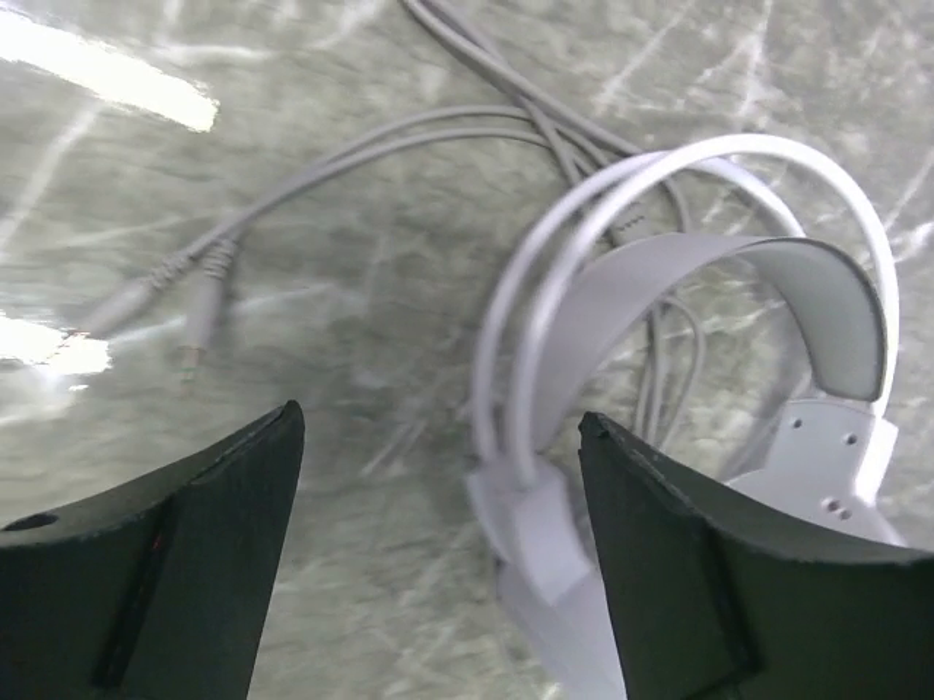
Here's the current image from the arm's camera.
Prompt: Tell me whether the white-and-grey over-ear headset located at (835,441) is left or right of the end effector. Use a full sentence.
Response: The white-and-grey over-ear headset located at (835,441) is positioned to the gripper's right.

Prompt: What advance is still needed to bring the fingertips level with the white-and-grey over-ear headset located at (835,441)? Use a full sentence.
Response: In the pointing direction, the distance still to close between the jaws and the white-and-grey over-ear headset located at (835,441) is 4.5 cm.

